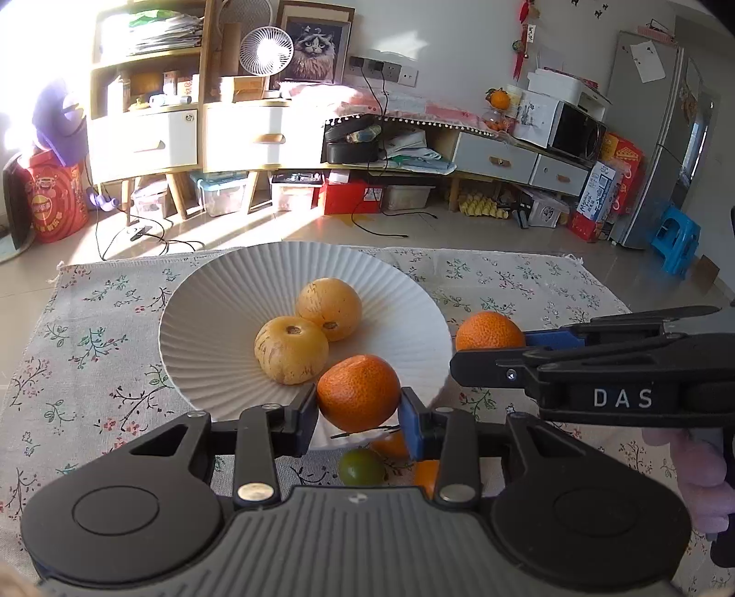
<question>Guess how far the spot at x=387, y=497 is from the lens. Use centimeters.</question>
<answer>5.8 cm from the camera.</answer>
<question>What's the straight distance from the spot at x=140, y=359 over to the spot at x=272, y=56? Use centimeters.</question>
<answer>That's roughly 108.6 cm.</answer>
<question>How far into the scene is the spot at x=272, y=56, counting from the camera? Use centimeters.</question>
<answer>85.8 cm or so.</answer>
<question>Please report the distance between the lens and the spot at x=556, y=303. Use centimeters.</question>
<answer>The spot at x=556, y=303 sits about 38.8 cm away.</answer>
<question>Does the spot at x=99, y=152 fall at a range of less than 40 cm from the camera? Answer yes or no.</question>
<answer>no</answer>
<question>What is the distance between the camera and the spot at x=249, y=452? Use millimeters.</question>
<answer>Depth: 75 mm.</answer>
